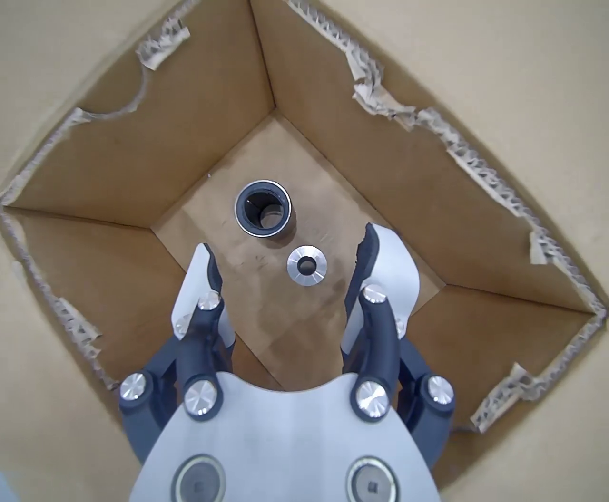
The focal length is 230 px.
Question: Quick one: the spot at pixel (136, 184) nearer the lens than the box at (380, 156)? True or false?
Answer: False.

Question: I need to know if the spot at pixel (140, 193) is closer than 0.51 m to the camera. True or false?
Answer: True.

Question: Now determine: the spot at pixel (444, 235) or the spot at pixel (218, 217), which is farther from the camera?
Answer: I think the spot at pixel (218, 217).

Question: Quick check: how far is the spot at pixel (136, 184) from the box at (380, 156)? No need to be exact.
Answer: Estimated: 0.22 m.

